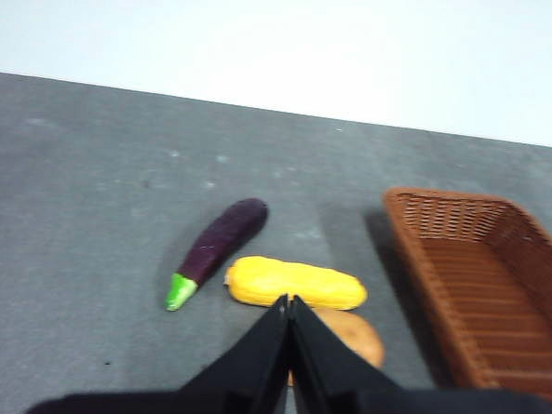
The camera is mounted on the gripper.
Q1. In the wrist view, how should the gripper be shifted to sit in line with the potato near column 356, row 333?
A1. right by 5.2 cm, then down by 12.3 cm

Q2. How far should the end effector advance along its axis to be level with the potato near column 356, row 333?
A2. 16.3 cm

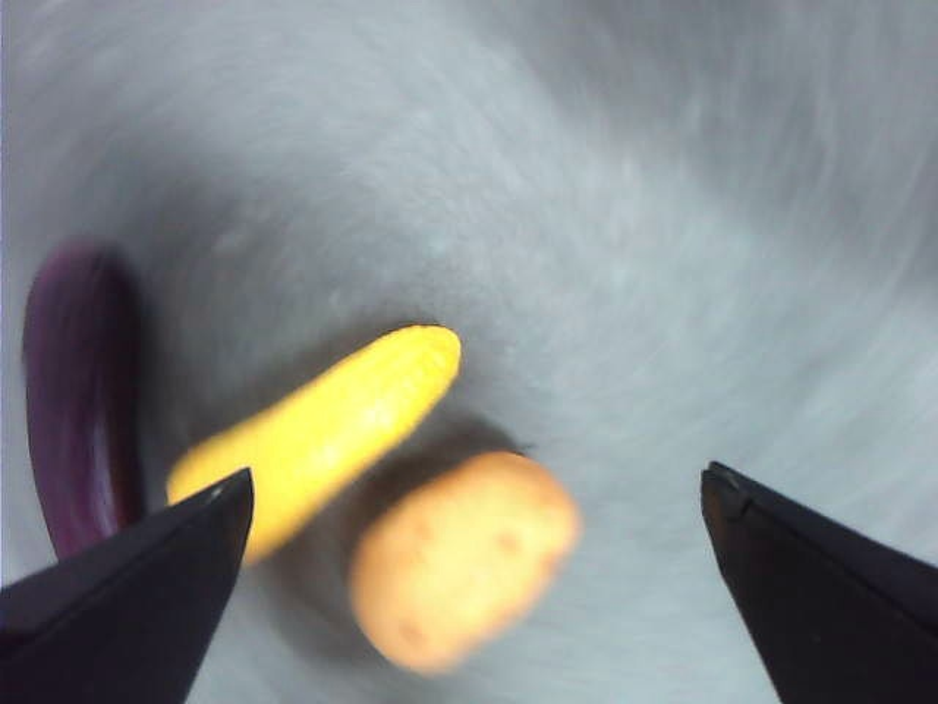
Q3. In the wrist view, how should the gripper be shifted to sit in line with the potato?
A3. left by 0.6 cm, then down by 8.2 cm

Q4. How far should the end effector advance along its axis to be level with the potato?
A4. 8.4 cm

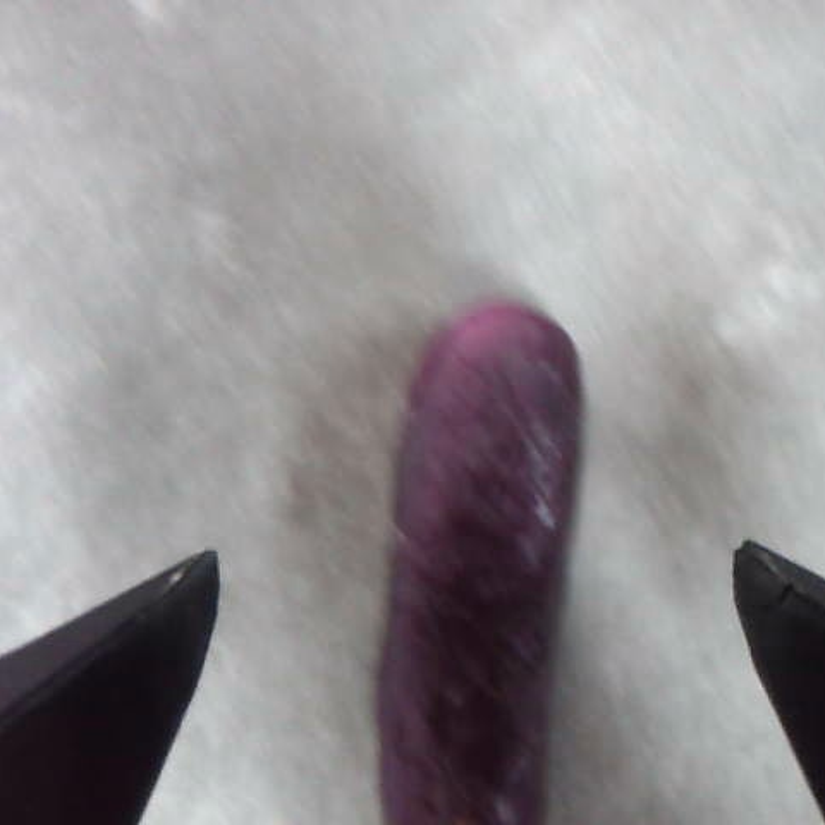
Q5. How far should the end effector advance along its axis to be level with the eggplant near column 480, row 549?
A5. 2.6 cm

